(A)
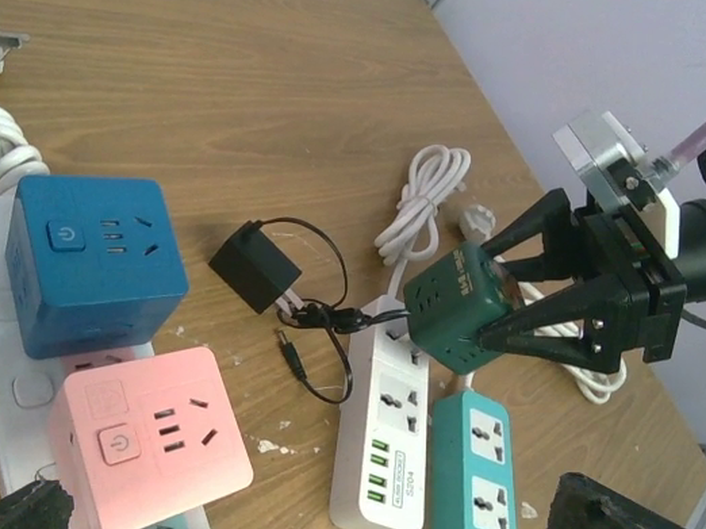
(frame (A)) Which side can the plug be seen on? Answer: left
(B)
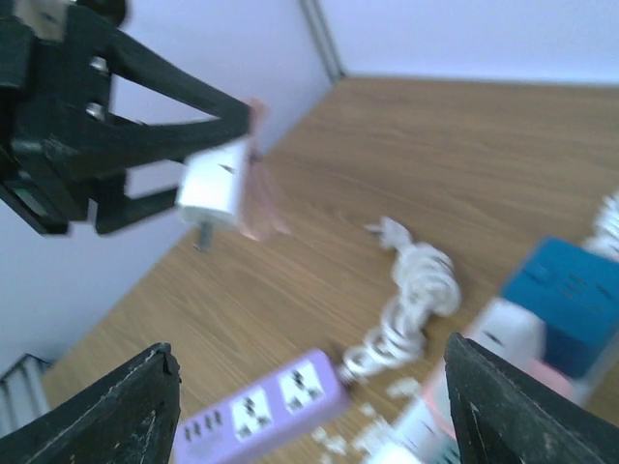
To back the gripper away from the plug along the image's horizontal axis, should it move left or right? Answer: right
